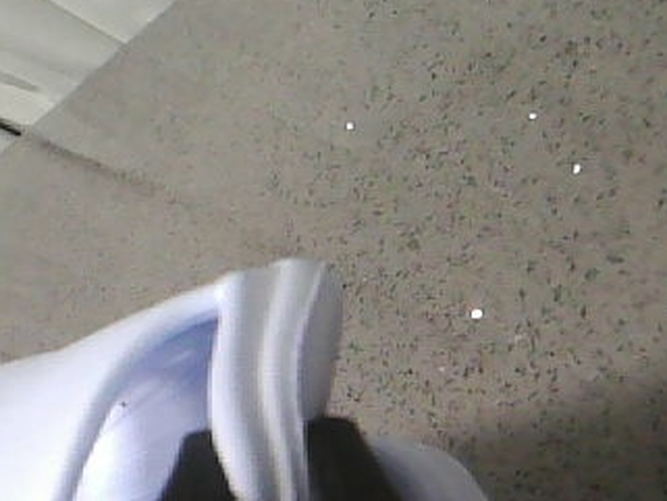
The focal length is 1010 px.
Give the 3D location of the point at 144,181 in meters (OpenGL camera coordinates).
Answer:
(-0.134, 0.048, -0.710)

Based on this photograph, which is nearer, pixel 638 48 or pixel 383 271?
pixel 638 48

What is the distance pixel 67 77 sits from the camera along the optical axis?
0.910 meters

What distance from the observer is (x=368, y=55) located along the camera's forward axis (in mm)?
519

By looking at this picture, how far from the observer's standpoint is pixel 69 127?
2.988ft

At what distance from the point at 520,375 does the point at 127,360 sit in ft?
0.748

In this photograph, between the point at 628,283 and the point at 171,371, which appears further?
the point at 628,283

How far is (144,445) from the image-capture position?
16.3 centimetres

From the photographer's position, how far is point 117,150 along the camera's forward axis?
78.3cm

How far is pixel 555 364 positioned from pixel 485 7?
0.182 metres

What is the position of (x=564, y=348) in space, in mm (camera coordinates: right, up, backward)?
(75, -32, -339)

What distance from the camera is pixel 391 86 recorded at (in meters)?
0.490

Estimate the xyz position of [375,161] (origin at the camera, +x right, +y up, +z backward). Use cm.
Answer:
(1.9, 4.2, -47.7)

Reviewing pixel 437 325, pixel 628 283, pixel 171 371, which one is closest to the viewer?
pixel 171 371

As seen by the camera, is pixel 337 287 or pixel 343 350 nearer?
pixel 337 287

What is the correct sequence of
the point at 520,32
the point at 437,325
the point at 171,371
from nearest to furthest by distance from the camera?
the point at 171,371 < the point at 437,325 < the point at 520,32

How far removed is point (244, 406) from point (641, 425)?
0.223 metres

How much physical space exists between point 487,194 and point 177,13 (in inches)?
17.78

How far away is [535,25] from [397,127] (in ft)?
0.273

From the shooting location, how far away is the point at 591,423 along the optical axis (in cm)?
31.9

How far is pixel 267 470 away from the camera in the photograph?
101mm

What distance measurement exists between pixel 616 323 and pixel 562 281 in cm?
3.1

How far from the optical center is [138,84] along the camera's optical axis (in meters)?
0.800
